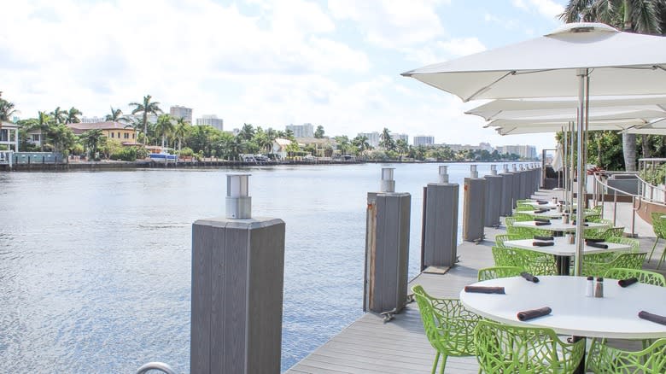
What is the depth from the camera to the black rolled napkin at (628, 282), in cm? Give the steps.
Edges: (618, 284), (638, 279)
Actual span parallel to the image plane ≈ 13.1 cm
Apparent span = √((638 - 618)² + (284 - 279)²) = 21 px
Focal length ≈ 610 px
Depth = focal length × actual span / apparent span = 610 × 13.1 / 21 = 380.5 cm
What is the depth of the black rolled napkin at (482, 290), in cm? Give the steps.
Edges: (464, 288), (504, 290)
Actual span parallel to the image plane ≈ 25.2 cm
Apparent span = √((504 - 464)² + (290 - 288)²) = 40 px
Depth = focal length × actual span / apparent span = 610 × 25.2 / 40 = 384.3 cm
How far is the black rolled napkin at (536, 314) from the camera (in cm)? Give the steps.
Edges: (517, 317), (552, 310)
Actual span parallel to the image plane ≈ 18.9 cm
Apparent span = √((552 - 517)² + (317 - 310)²) = 36 px
Depth = focal length × actual span / apparent span = 610 × 18.9 / 36 = 320.2 cm
